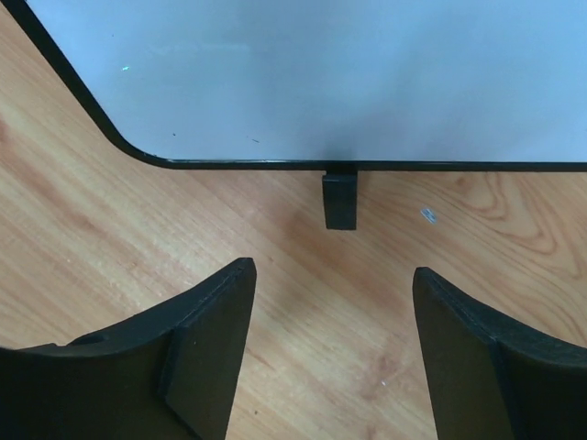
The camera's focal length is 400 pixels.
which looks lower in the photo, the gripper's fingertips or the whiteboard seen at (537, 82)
the gripper's fingertips
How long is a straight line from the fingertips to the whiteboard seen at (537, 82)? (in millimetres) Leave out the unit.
93
